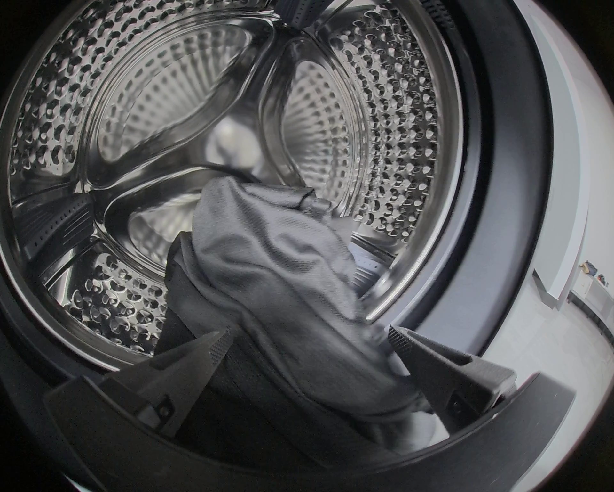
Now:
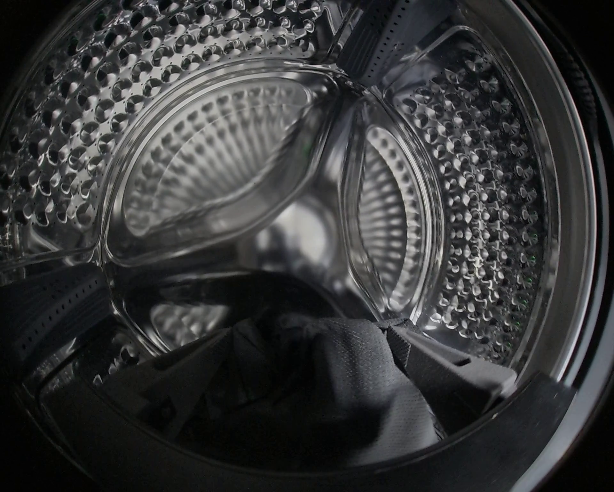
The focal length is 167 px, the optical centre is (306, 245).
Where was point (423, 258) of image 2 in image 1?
[350, 171]
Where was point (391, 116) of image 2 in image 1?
[323, 51]
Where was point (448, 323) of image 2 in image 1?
[366, 221]
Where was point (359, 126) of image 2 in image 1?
[288, 59]
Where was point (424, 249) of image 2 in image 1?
[351, 164]
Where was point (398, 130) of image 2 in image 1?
[329, 63]
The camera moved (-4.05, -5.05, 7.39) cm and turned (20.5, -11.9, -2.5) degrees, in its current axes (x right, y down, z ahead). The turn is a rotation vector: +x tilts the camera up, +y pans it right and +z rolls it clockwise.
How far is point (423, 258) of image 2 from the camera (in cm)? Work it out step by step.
In image 1: (350, 171)
Lens distortion: too large to triangulate
Depth ≈ 25.1 cm
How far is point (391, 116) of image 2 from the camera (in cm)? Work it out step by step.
In image 1: (323, 51)
Lens distortion: too large to triangulate
Depth ≈ 19.4 cm
